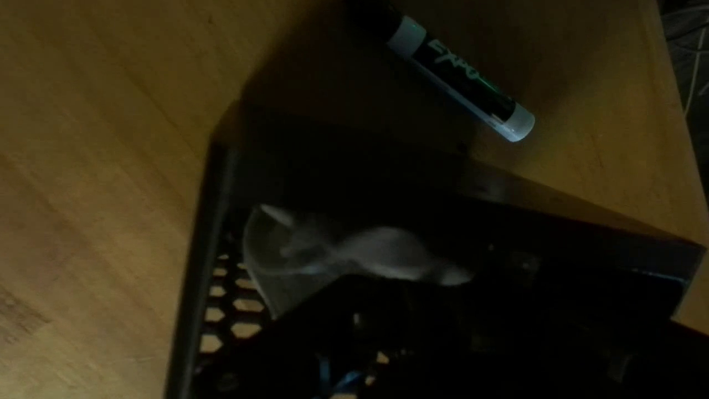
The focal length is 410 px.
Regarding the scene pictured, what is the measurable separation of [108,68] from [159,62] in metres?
0.02

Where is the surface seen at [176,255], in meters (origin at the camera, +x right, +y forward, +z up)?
(-0.094, 0.213, -0.028)

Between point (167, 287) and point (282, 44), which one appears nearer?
point (282, 44)

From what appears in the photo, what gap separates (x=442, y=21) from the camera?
21.2 centimetres

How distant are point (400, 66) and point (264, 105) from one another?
0.07 m

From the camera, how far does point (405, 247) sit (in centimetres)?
14.9

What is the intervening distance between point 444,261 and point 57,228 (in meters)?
0.18

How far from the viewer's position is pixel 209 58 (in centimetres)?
19.1

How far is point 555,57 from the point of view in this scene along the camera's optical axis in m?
0.23

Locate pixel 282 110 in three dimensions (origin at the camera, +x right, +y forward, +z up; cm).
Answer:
(-3.7, 20.4, 4.6)

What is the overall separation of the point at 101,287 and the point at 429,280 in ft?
0.58

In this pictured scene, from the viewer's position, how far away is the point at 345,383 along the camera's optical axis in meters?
0.11

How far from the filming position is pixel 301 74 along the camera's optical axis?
0.665ft

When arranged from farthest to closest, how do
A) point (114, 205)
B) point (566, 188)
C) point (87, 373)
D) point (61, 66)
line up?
point (566, 188) > point (87, 373) > point (114, 205) > point (61, 66)

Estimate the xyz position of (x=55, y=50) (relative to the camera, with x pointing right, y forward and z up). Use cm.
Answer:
(-13.0, 17.6, 6.5)

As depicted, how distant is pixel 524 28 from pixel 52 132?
24.2 centimetres

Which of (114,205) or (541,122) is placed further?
(541,122)

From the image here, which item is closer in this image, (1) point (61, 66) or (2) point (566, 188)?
(1) point (61, 66)

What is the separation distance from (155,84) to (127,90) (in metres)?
0.01

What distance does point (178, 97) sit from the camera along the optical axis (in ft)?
0.63

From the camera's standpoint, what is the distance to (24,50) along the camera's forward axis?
0.568 feet

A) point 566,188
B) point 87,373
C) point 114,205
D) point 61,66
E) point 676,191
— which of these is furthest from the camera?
point 676,191

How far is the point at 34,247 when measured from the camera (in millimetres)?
196
